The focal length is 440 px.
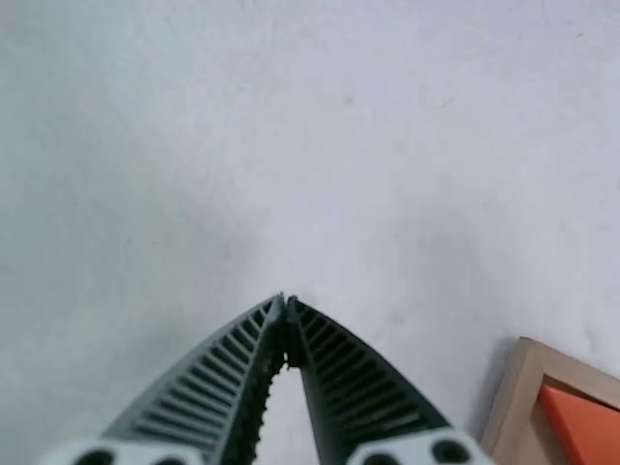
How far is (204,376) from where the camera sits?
0.093 metres

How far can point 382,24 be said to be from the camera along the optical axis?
0.589 feet

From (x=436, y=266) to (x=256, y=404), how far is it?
0.096 meters

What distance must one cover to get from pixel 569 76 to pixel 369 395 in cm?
17.2

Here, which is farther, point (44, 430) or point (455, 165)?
point (455, 165)

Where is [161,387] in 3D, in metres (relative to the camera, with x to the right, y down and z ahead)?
(-0.030, 0.032, 0.089)

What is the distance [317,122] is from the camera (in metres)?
0.169

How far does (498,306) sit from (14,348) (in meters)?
0.171

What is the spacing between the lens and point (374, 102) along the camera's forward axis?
0.174 meters

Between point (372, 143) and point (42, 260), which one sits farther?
point (372, 143)

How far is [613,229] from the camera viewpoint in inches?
7.00

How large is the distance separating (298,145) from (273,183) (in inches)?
0.70

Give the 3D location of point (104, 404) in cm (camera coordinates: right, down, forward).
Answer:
(-6.8, 5.6, 14.4)

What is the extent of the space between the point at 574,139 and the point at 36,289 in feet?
0.698

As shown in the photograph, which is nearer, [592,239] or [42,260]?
[42,260]

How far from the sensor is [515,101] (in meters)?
0.182

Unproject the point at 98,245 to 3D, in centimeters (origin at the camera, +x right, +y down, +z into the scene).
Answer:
(-7.3, 0.4, 15.2)

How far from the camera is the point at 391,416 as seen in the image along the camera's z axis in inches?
3.22

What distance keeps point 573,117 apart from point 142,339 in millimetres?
191

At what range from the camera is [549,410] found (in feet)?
0.519

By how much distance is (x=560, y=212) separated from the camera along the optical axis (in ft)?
0.578
